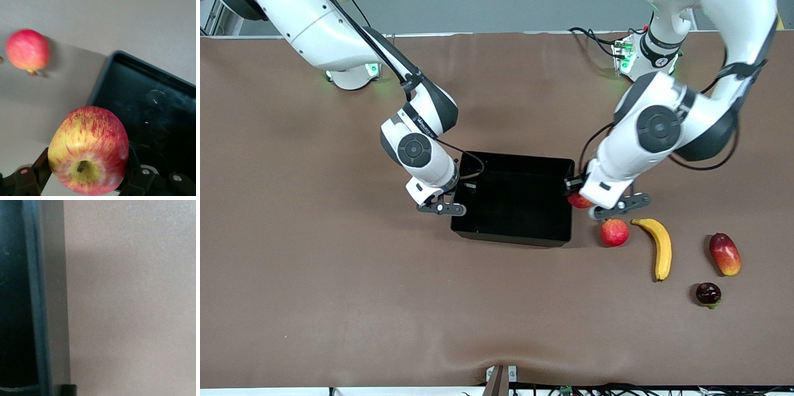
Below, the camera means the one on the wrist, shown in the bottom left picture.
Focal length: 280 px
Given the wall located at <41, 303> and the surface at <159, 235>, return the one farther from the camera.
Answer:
Comparing the surface at <159, 235> and the wall located at <41, 303>, the more distant object is the surface at <159, 235>.
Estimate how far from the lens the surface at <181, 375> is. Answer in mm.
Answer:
Along the camera's viewing axis, the surface at <181, 375> is 218 millimeters out.
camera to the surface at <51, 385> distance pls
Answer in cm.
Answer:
Relative to the camera, the surface at <51, 385> sits at a depth of 10.2 centimeters.
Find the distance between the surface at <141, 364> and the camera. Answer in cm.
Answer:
The range from the camera to the surface at <141, 364> is 21.8 centimeters.
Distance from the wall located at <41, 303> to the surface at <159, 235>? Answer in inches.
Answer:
Going straight from the surface at <159, 235> to the wall located at <41, 303> covers 5.0 inches.
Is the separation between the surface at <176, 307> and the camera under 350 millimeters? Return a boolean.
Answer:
True
